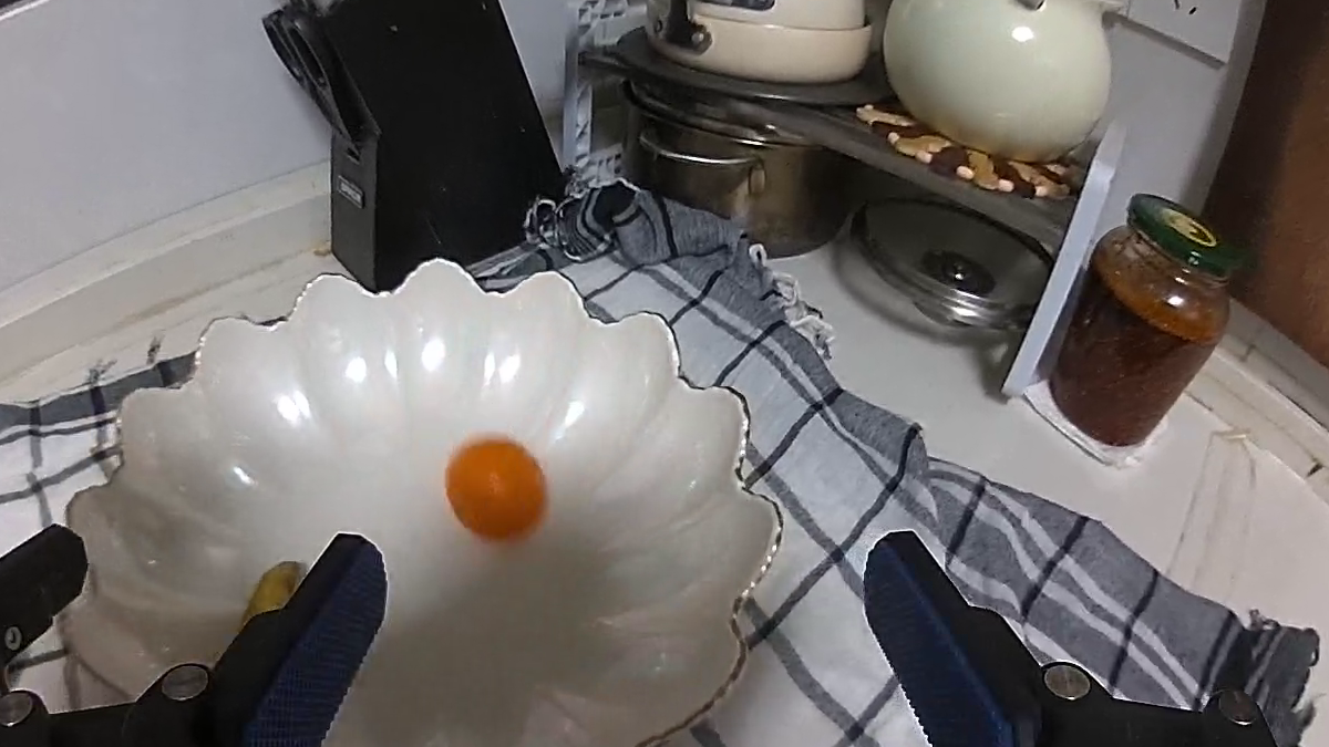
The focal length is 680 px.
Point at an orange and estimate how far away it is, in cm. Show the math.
Position in the image: (493, 476)
Edge pixels: (496, 437), (496, 539)
Span in pixels = 539 - 437 = 102 px
True span ≈ 4.6 cm
Depth = focal length · true span / span in pixels = 680 · 4.6 / 102 = 30.7 cm
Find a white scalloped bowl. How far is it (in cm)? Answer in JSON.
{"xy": [524, 671], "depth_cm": 24.6}
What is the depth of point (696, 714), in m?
0.179
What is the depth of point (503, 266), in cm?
48.2
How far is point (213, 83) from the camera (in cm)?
38.9
